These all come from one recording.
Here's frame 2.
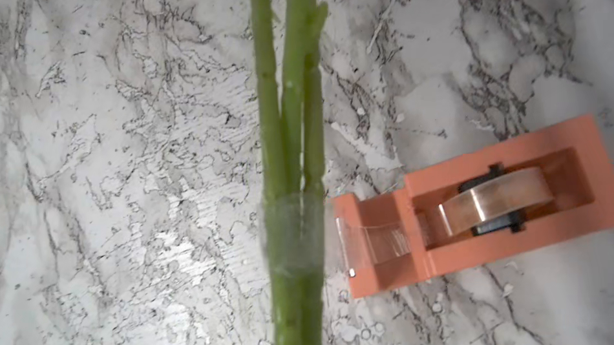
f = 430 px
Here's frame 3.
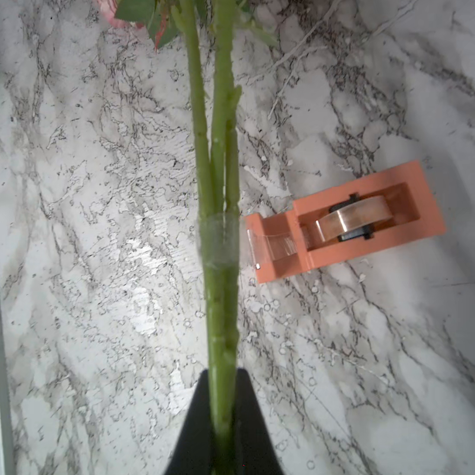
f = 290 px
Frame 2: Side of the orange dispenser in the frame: right.
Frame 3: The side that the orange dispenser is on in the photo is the right.
